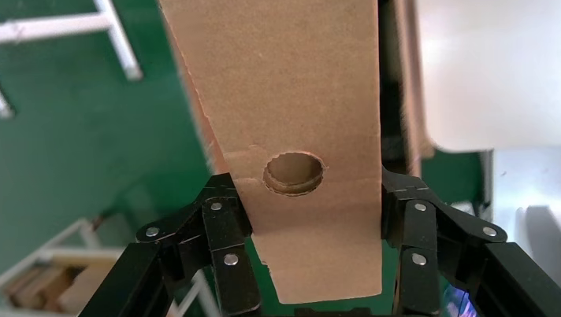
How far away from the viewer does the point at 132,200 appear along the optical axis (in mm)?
1912

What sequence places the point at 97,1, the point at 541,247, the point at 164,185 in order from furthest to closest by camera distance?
the point at 164,185, the point at 97,1, the point at 541,247

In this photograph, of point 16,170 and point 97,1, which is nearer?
point 97,1

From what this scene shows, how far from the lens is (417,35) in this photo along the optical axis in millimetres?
520

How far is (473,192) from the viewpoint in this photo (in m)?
1.115

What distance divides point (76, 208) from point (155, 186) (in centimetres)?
70.1

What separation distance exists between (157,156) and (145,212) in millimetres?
423

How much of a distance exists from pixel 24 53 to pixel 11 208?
1278 mm

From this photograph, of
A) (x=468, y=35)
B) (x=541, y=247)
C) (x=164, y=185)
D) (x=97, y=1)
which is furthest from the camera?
(x=164, y=185)

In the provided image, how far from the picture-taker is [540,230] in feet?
2.820

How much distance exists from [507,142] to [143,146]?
60.87 inches

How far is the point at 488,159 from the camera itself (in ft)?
3.188

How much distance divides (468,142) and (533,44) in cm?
17.4

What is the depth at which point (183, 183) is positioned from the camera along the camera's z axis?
1723mm

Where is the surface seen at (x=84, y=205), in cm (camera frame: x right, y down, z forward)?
(-117.9, 28.5, 208.1)

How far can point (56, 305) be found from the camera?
150.2 cm

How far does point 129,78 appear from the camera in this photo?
1.511 meters

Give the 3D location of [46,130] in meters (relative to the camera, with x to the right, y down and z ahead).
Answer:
(-1.256, -0.153, 1.852)

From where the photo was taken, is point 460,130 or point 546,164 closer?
point 460,130

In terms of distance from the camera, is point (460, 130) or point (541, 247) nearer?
point (460, 130)

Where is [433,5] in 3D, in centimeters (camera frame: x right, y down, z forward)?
(22.6, -22.7, 49.5)

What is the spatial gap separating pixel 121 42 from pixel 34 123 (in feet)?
2.792

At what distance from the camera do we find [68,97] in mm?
1680
